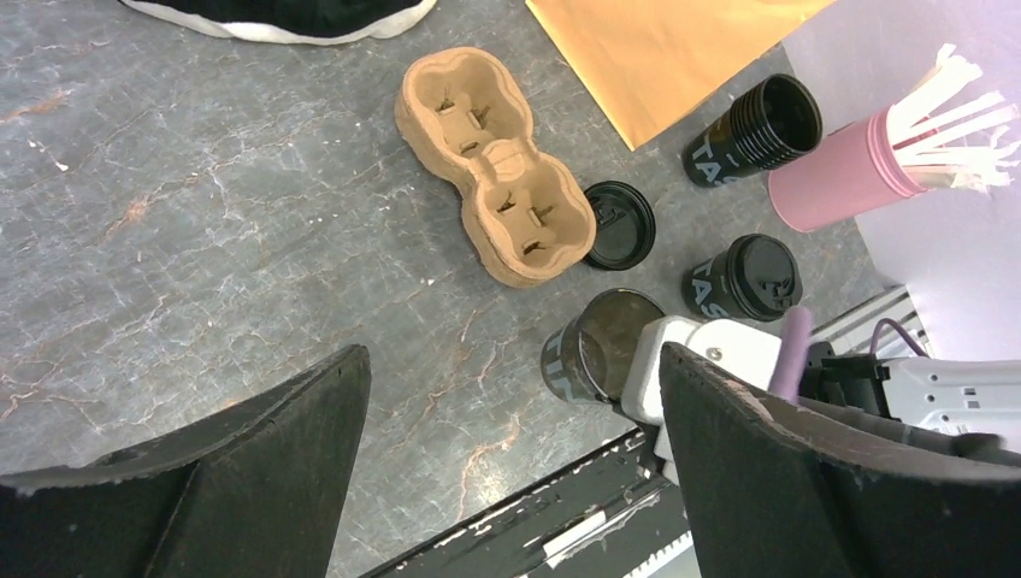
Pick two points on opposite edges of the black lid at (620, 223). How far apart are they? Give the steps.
True size ≈ 9.2 cm
Edge pixels: (619, 270), (621, 182)
Apparent size = √((621 - 619)² + (270 - 182)²) = 88 px
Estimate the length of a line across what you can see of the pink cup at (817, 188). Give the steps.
True size ≈ 15.0 cm
Edge pixels: (774, 208), (894, 154)
Apparent size = √((894 - 774)² + (208 - 154)²) = 132 px
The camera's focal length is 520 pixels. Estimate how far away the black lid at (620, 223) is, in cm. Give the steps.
Depth = focal length × true size / apparent size = 520 × 9.2 / 88 = 54.4 cm
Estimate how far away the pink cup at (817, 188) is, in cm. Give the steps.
Depth = focal length × true size / apparent size = 520 × 15.0 / 132 = 59.1 cm
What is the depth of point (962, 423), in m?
0.43
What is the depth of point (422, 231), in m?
0.49
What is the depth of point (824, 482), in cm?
6.9
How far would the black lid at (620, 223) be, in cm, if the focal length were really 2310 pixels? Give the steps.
Depth = focal length × true size / apparent size = 2310 × 9.2 / 88 = 241.5 cm
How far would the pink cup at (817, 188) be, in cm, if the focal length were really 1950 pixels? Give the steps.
Depth = focal length × true size / apparent size = 1950 × 15.0 / 132 = 221.6 cm
